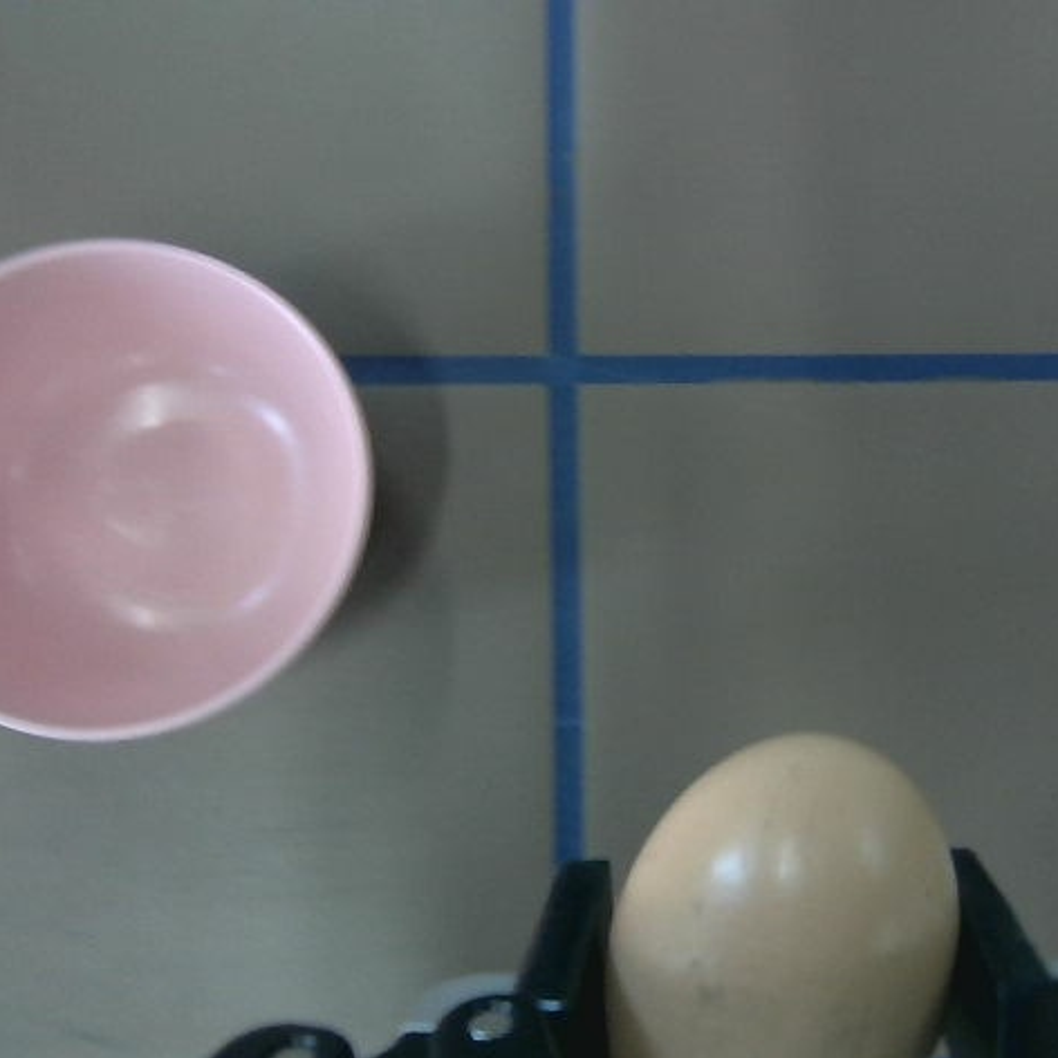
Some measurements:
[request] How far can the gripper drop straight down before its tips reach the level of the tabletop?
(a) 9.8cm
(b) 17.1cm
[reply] (b)
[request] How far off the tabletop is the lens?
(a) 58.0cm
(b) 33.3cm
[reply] (b)
